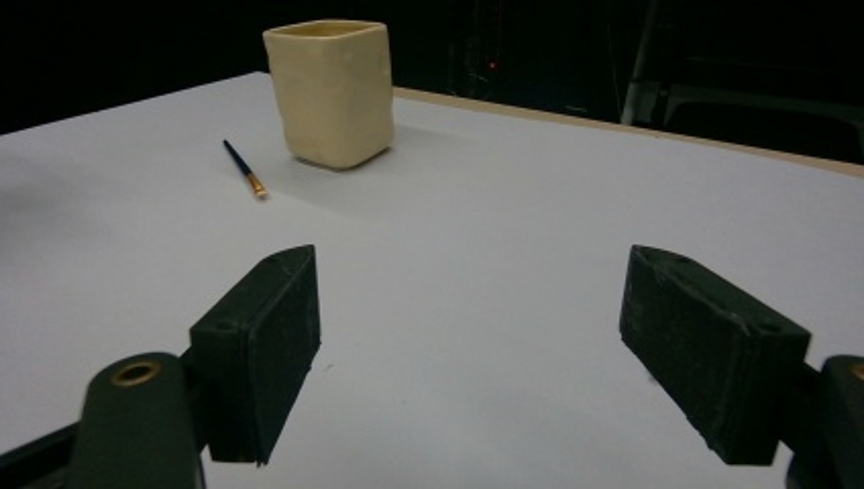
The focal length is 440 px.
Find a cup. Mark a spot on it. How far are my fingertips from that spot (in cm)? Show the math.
Where the fingertips would meet: at (465, 277), depth ≈ 11.2 cm
Cup: at (331, 92), depth ≈ 34.8 cm
Ahead = object depth - fingertip depth = 34.8 - 11.2 = 23.6 cm
Right of the fingertips ≈ -8.7 cm
Down from the fingertips ≈ -12.9 cm
Distance = sqrt(ahead^2 + right^2 + down^2) = sqrt(23.6^2 + (-8.7)^2 + (-12.9)^2) = 28.3 cm
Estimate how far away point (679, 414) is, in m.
0.19
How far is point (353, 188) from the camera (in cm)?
36.6
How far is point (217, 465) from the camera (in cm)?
17.3
